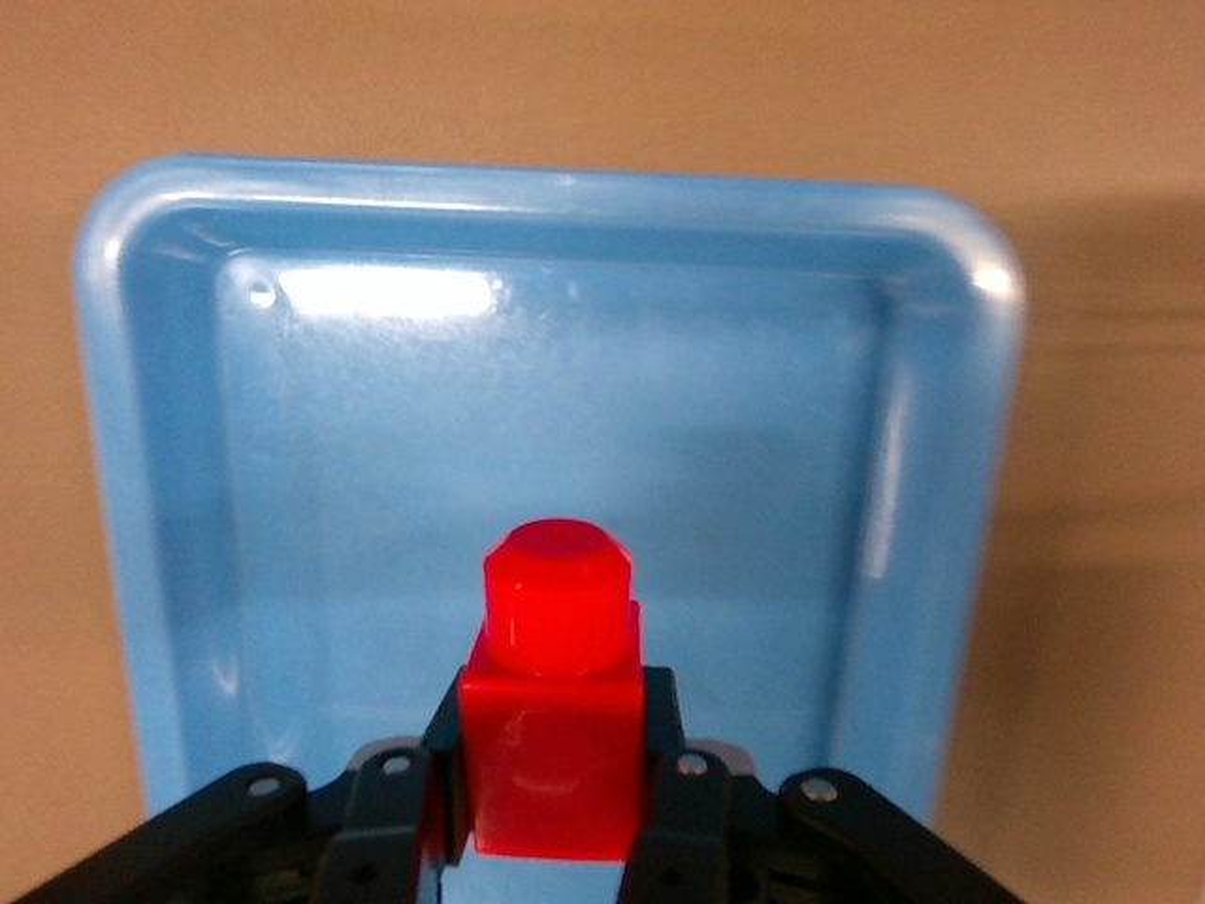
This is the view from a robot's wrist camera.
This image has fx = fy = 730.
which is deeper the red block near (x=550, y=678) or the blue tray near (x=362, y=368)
blue tray
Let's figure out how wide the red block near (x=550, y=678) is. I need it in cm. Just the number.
3.1
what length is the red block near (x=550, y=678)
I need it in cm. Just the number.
6.0
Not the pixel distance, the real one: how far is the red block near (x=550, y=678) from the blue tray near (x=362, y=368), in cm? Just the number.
14.6
